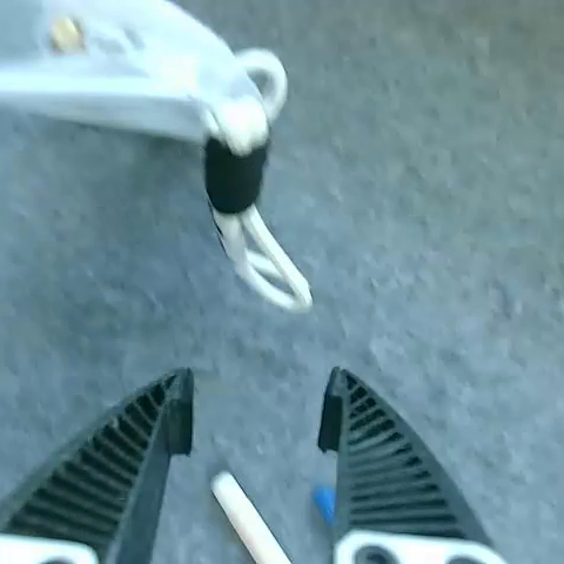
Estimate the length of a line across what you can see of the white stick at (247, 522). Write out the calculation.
True size ≈ 1.3 cm
Endpoints: (235, 530), (260, 514)
Apparent size = √((260 − 235)² + (530 − 514)²) = 30 px
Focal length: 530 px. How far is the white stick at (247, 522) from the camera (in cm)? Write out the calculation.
Distance from the camera = focal length × true size ÷ apparent size = 530 × 1.3 ÷ 30 = 23.0 cm
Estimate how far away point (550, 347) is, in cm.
26.0
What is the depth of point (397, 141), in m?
0.308
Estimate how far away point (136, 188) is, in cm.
30.3
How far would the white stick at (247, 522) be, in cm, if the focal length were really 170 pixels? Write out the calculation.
Distance from the camera = focal length × true size ÷ apparent size = 170 × 1.3 ÷ 30 = 7.4 cm
